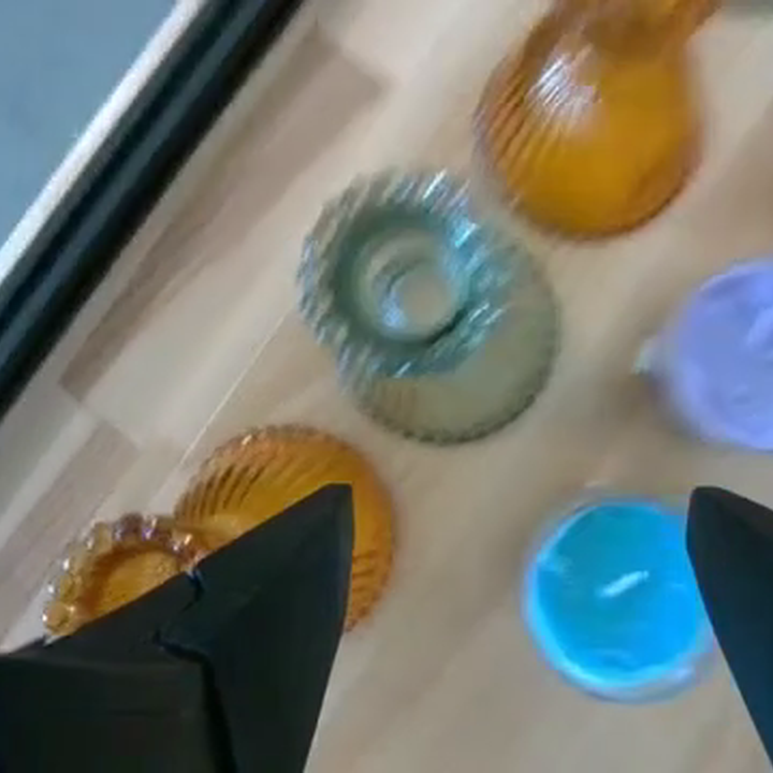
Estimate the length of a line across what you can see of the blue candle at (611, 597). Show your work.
Real size ≈ 5.2 cm
Endpoints: (590, 502), (635, 699)
Apparent size = √((635 − 590)² + (699 − 502)²) = 202 px
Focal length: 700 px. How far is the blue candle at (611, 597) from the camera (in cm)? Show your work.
Depth = focal length × real size / apparent size = 700 × 5.2 / 202 = 18.0 cm
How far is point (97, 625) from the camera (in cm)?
6.4
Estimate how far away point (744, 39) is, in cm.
23.3
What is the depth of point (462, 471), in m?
0.237
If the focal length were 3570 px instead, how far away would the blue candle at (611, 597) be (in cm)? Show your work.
Depth = focal length × real size / apparent size = 3570 × 5.2 / 202 = 91.9 cm
